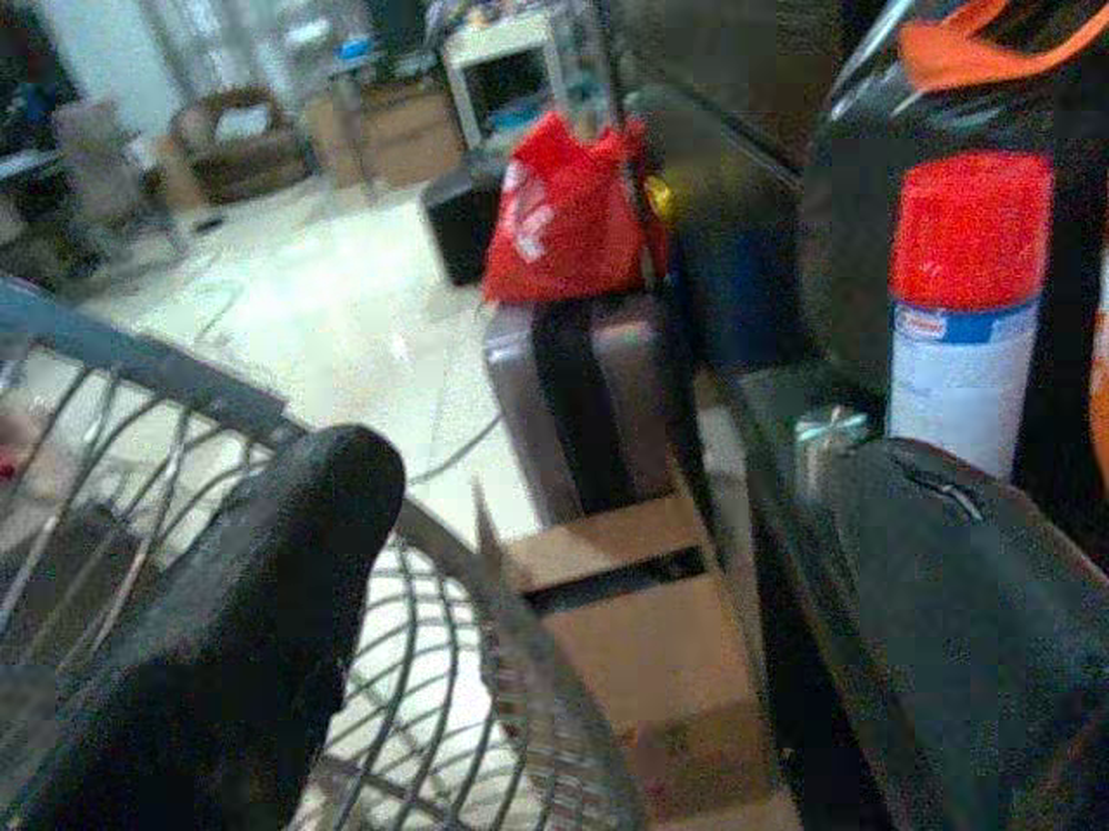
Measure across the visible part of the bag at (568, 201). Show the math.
Physical size ~ 19.8 cm
Opposite edges: (561, 297), (574, 137)
Apparent size = sqrt((574 - 561)**2 + (297 - 137)**2) = 161 px
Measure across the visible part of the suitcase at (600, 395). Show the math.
Physical size ~ 24.5 cm
Opposite edges: (504, 422), (687, 372)
Apparent size = sqrt((687 - 504)**2 + (422 - 372)**2) = 190 px
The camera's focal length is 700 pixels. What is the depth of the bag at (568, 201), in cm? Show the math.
Depth = focal length * physical size / apparent size = 700 * 19.8 / 161 = 86.1 cm
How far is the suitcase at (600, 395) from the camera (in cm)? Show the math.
Depth = focal length * physical size / apparent size = 700 * 24.5 / 190 = 90.3 cm
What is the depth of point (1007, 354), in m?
0.298
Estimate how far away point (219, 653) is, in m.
0.060
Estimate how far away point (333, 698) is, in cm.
7.5
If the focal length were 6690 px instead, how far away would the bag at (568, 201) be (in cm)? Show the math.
Depth = focal length * physical size / apparent size = 6690 * 19.8 / 161 = 822.7 cm
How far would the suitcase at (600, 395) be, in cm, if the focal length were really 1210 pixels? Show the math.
Depth = focal length * physical size / apparent size = 1210 * 24.5 / 190 = 156.0 cm
